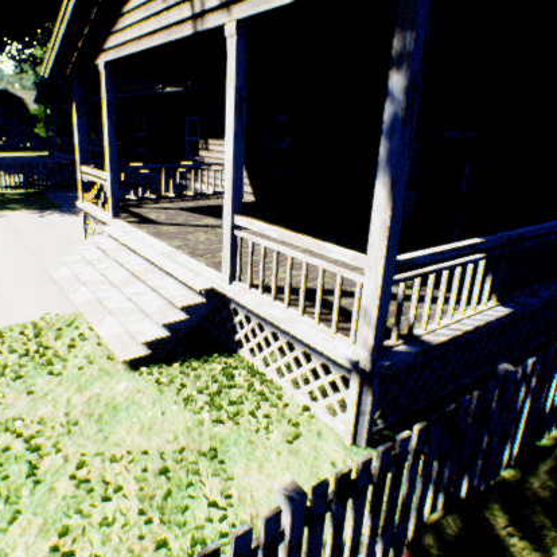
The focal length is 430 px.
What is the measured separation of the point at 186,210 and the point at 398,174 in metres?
8.58

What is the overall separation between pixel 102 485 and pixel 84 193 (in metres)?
9.45

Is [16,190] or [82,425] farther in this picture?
[16,190]

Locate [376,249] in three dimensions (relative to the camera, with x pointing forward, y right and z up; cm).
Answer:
(412, 88, 28)

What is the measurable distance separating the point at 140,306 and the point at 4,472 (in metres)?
2.93

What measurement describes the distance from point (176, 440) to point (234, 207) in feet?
9.92

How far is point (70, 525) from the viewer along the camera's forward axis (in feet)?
11.6

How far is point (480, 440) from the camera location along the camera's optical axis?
402cm

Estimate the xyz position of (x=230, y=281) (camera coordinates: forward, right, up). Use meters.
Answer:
(6.18, -0.72, -0.04)

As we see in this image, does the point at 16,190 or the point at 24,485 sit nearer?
the point at 24,485

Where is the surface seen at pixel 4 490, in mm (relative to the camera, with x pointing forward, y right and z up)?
(3798, -2530, -1950)

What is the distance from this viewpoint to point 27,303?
7.54m

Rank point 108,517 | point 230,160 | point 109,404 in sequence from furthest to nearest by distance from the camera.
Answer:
point 230,160 → point 109,404 → point 108,517

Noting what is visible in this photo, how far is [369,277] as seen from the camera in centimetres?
424

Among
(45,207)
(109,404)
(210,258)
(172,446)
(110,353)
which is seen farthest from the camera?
(45,207)

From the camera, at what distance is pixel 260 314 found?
5525 millimetres

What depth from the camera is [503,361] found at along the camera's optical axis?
6843 mm

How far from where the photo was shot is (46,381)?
5387mm

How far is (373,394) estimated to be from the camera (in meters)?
4.65

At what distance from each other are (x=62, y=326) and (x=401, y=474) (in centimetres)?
574

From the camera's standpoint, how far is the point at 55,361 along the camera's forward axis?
5847 mm

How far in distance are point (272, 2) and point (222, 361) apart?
15.1 ft

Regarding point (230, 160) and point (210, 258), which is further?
point (210, 258)
